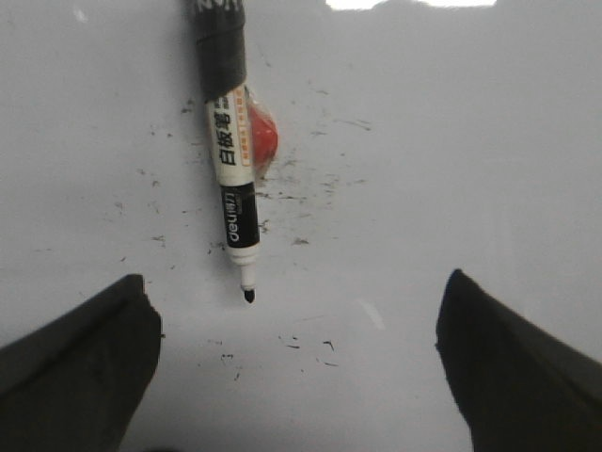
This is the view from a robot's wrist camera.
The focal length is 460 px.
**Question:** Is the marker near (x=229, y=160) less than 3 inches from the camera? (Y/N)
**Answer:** N

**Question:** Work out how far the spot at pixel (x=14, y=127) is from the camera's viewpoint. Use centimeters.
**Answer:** about 20.4 centimeters

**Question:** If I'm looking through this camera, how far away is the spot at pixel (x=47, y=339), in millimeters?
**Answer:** about 78 millimeters

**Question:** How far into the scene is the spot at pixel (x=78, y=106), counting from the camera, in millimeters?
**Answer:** about 201 millimeters

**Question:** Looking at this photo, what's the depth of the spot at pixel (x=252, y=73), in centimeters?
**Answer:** about 19.9 centimeters

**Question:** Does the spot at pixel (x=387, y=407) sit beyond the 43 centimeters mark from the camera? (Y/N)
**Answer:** N

